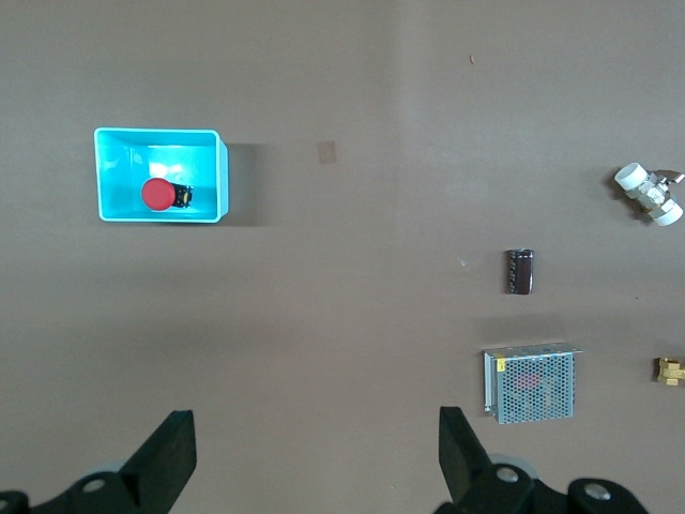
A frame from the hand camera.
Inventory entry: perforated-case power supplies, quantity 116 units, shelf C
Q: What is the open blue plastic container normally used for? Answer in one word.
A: Storage
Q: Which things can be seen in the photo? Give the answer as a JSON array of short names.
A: ["blue tray", "red push button", "metal valve with white caps", "dark cylinder", "perforated metal box", "brass-coloured fitting", "black gripper fingers"]
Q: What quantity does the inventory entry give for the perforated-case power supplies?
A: The entry lists 116 units.
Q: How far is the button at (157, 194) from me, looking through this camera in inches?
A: approx. 19.2 in
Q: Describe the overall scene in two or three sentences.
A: Several hardware and electrical parts are spread out on a plain grey-brown surface, seen from above. A blue tray at the upper left holds a red-topped part, while the other items sit towards the right. Two black gripper fingers reach in from the bottom edge.
